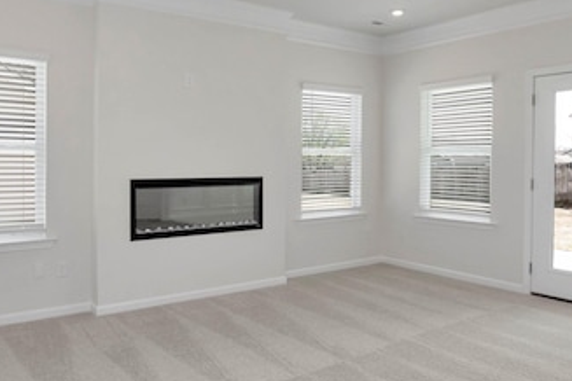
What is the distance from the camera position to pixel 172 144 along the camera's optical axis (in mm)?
4808

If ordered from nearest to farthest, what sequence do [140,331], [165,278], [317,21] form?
1. [140,331]
2. [165,278]
3. [317,21]

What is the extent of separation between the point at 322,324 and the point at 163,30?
113 inches

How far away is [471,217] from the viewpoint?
5.73m

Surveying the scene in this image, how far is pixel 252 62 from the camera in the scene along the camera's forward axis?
5.29m

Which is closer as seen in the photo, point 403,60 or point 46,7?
point 46,7

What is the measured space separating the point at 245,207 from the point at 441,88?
2553 millimetres

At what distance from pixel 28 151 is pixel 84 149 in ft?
1.39

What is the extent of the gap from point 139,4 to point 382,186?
360 cm

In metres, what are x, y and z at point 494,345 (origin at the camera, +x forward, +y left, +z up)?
(3.82, -1.47, -1.09)

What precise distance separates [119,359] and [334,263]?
3.22 metres

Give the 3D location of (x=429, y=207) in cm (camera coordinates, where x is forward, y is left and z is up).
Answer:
(618, -165, -18)

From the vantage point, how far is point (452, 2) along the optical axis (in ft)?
16.4

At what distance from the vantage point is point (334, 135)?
6.25 m

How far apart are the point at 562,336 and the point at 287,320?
6.80 ft

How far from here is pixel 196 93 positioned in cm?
493

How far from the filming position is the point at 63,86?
14.4 ft

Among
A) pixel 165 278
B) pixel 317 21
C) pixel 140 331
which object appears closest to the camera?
pixel 140 331

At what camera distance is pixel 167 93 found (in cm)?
476

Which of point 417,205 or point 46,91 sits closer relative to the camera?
point 46,91

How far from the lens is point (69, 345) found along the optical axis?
3.79 meters

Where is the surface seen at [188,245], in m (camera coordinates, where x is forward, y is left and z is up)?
(4.95, 0.90, -0.50)

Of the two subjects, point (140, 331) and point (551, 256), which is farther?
point (551, 256)
